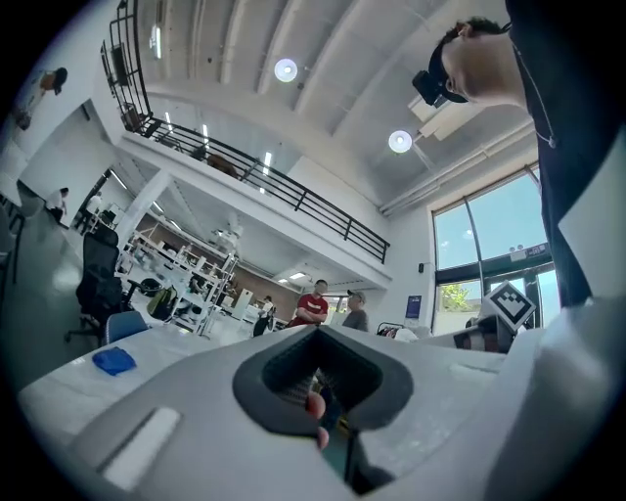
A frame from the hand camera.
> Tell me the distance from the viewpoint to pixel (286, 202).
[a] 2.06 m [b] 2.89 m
[b]
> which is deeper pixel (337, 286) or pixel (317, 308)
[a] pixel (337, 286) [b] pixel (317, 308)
[a]
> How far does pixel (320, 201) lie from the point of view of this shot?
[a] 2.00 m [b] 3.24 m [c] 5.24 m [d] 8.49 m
[b]
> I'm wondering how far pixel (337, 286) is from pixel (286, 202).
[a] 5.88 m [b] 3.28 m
[b]
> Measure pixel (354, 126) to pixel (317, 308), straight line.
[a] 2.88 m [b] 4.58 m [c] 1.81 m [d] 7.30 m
[b]
